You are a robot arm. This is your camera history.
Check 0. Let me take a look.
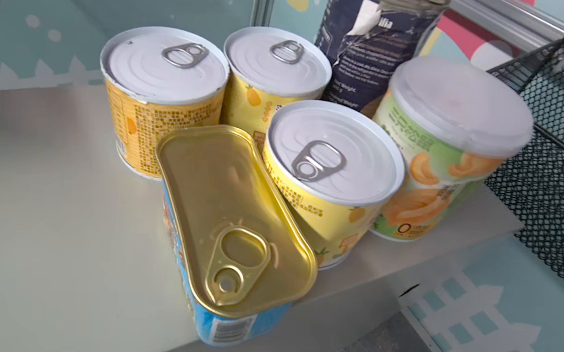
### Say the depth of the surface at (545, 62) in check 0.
approx. 37.0 cm

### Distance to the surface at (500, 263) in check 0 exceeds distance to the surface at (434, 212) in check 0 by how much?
approx. 28.6 cm

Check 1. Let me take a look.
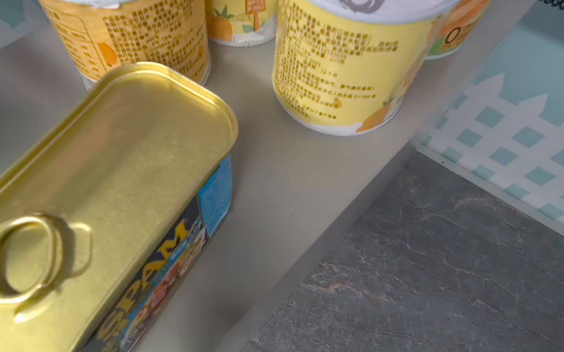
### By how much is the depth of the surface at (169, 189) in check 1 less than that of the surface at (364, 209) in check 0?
6.2 cm

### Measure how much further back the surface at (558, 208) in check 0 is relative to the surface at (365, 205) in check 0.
approx. 11.9 cm

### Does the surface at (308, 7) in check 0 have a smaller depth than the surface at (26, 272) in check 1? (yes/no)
no

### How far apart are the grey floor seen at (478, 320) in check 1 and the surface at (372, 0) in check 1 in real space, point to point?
approx. 51.4 cm

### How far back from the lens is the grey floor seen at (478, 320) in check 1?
approx. 48.5 cm

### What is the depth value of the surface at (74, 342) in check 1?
approx. 6.9 cm

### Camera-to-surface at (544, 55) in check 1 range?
approx. 46.8 cm

